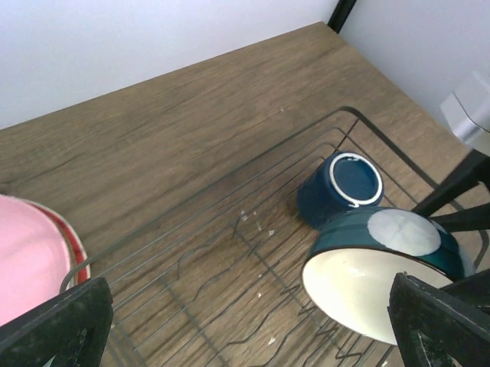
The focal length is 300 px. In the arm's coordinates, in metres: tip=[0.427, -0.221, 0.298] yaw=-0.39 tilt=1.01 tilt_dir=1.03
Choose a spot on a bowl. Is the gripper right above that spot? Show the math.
Bowl: pixel (366, 245)
Where the gripper would land: (191, 349)
Offset right in the image ≈ 0.086 m
Offset up in the image ≈ 0.045 m
Image right, in the arm's axes = (cos(yaw), sin(yaw)) = (cos(-0.39), sin(-0.39)) = (0.925, -0.380)
Image up, in the arm's axes = (-sin(yaw), cos(yaw)) = (0.380, 0.925)
Move = offset right * image right + offset up * image up = 0.086 * (0.925, -0.380) + 0.045 * (0.380, 0.925) = (0.097, 0.009) m
New position = tip + move = (0.427, -0.221) + (0.097, 0.009) = (0.524, -0.212) m
Distance to move = sqrt(0.097^2 + 0.009^2) = 0.097 m
Lined up (within 0.02 m)? 0.097 >= 0.02, so no
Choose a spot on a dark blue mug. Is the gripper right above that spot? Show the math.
Dark blue mug: pixel (346, 183)
Where the gripper would land: (191, 349)
Offset right in the image ≈ 0.160 m
Offset up in the image ≈ 0.172 m
Image right, in the arm's axes = (cos(yaw), sin(yaw)) = (cos(-0.39), sin(-0.39)) = (0.925, -0.380)
Image up, in the arm's axes = (-sin(yaw), cos(yaw)) = (0.380, 0.925)
Move = offset right * image right + offset up * image up = 0.160 * (0.925, -0.380) + 0.172 * (0.380, 0.925) = (0.213, 0.098) m
New position = tip + move = (0.427, -0.221) + (0.213, 0.098) = (0.640, -0.123) m
Distance to move = sqrt(0.213^2 + 0.098^2) = 0.234 m
Lined up (within 0.02 m)? 0.234 >= 0.02, so no
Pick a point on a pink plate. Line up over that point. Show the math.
Pink plate: pixel (34, 255)
Where the gripper would land: (191, 349)
Offset right in the image ≈ -0.172 m
Offset up in the image ≈ 0.082 m
Image right, in the arm's axes = (cos(yaw), sin(yaw)) = (cos(-0.39), sin(-0.39)) = (0.925, -0.380)
Image up, in the arm's axes = (-sin(yaw), cos(yaw)) = (0.380, 0.925)
Move = offset right * image right + offset up * image up = -0.172 * (0.925, -0.380) + 0.082 * (0.380, 0.925) = (-0.128, 0.141) m
New position = tip + move = (0.427, -0.221) + (-0.128, 0.141) = (0.299, -0.080) m
Distance to move = sqrt((-0.128)^2 + 0.141^2) = 0.190 m
Already lined up (within 0.02 m)? 0.190 >= 0.02, so no
